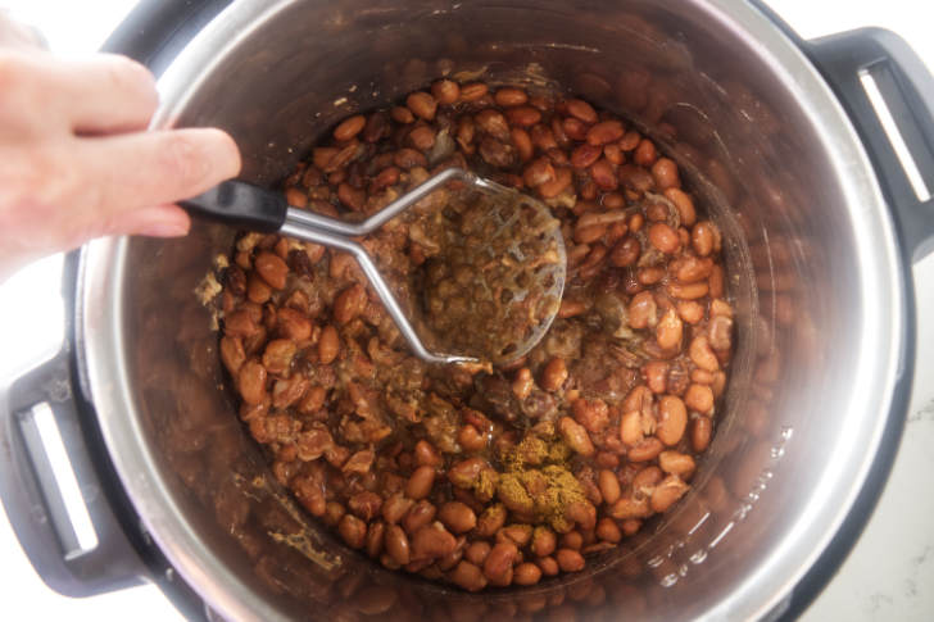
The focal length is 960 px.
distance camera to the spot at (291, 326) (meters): 0.44
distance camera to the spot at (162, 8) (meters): 0.36
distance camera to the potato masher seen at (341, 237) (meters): 0.40
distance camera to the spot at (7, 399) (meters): 0.35
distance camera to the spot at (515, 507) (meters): 0.46
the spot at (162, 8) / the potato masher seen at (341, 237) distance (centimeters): 11
